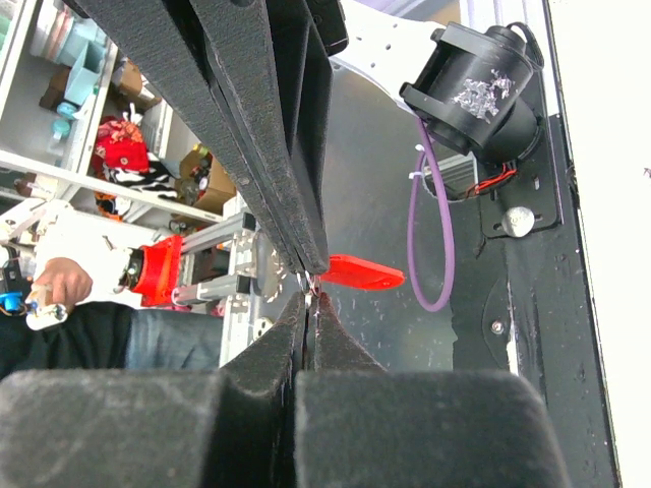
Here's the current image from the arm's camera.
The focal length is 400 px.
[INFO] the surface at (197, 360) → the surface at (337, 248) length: 69.8 centimeters
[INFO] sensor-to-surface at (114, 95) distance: 185.4 centimeters
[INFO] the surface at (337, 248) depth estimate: 55.7 centimeters
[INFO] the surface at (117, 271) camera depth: 85.0 centimeters
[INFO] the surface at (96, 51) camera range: 175.1 centimeters
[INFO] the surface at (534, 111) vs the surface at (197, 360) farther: the surface at (197, 360)
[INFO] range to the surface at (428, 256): 44.4 centimeters
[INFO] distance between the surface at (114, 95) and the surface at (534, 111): 199.1 centimeters
